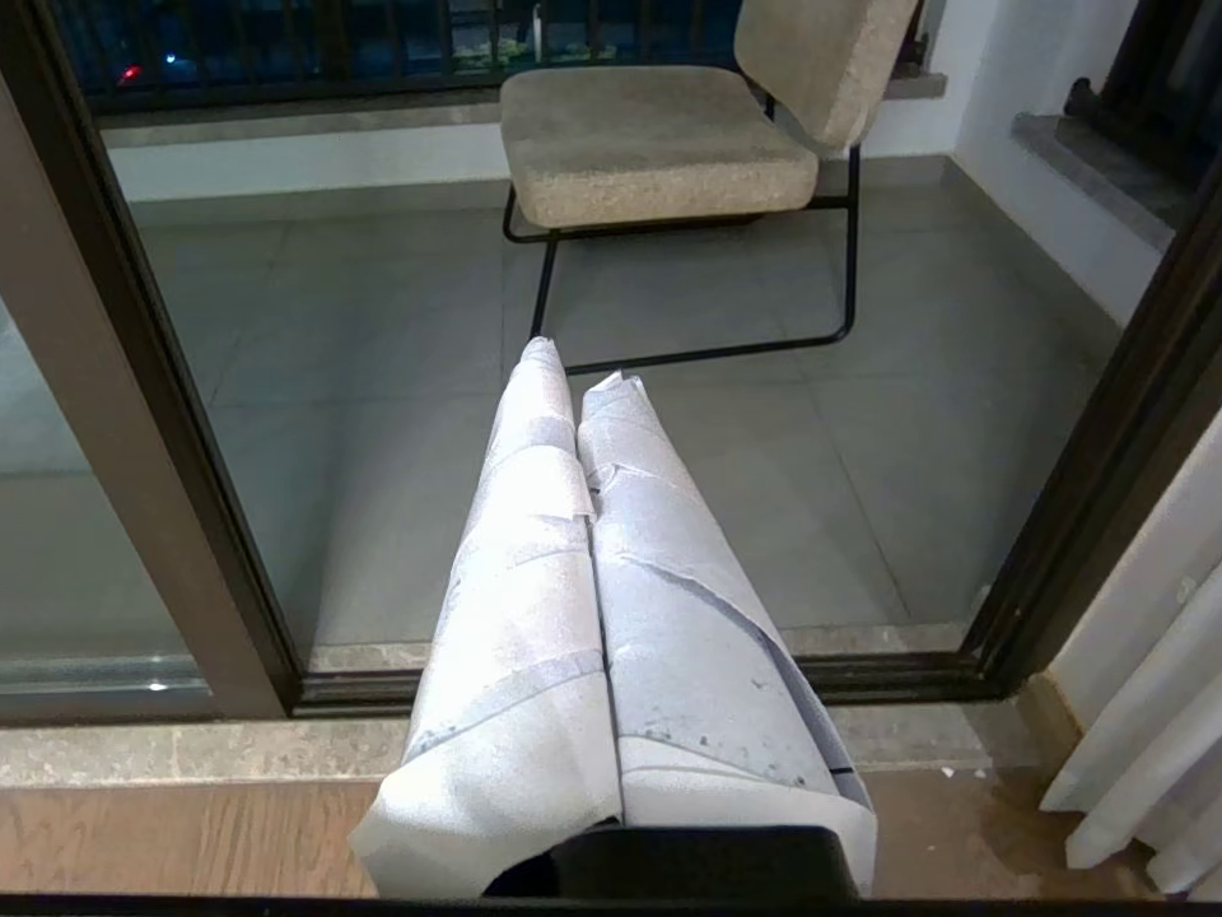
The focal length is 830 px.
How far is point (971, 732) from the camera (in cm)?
105.5
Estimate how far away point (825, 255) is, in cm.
193.7
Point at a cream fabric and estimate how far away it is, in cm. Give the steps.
Pixel: (639, 144)
Edge pixels: (506, 152), (782, 131)
Size in pixels = √((782 − 506)² + (152 − 131)²) = 277 px
Actual size ≈ 52.3 cm
Depth = focal length × actual size ÷ size in pixels = 830 × 52.3 ÷ 277 = 156.7 cm
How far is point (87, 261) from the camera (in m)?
0.656
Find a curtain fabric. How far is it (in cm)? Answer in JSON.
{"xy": [1189, 772], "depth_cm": 80.1}
